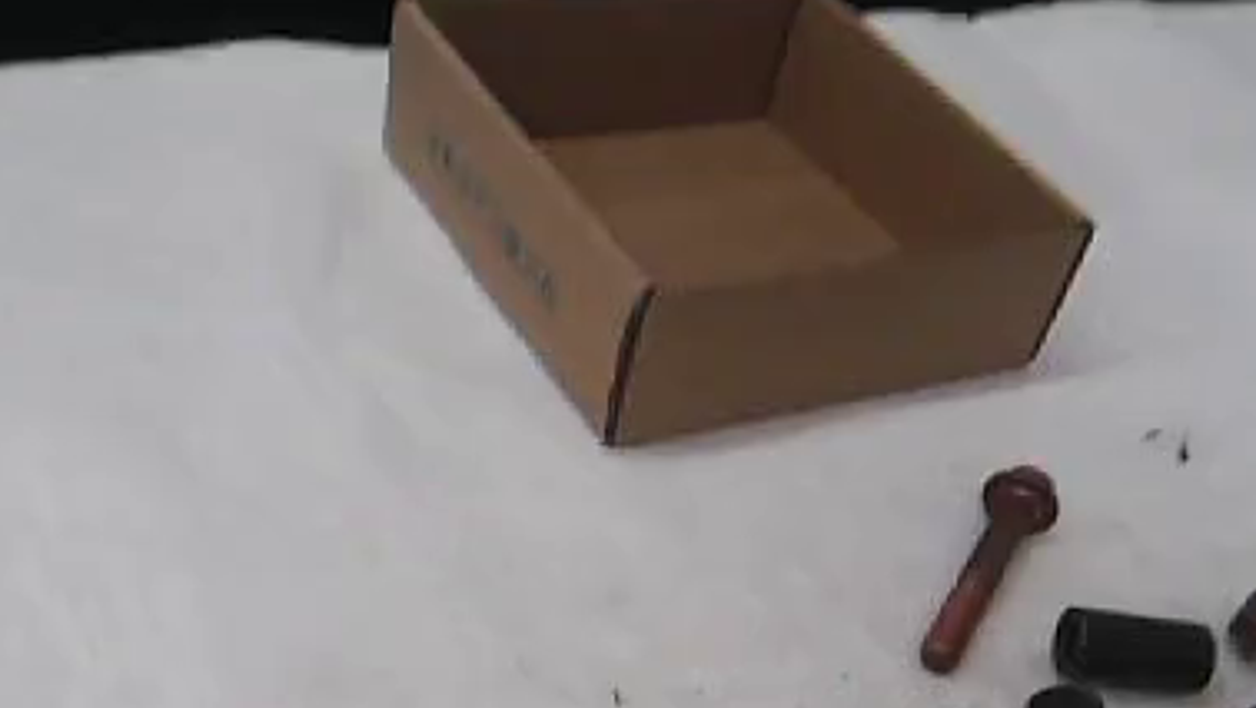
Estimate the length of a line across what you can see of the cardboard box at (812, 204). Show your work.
Physical size: about 17.0 cm
Endpoints: (440, 221), (1061, 194)
Size in pixels = sqrt((1061 - 440)^2 + (221 - 194)^2) = 622 px
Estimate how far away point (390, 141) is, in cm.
48.4
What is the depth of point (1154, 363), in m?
0.477
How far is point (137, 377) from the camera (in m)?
0.396
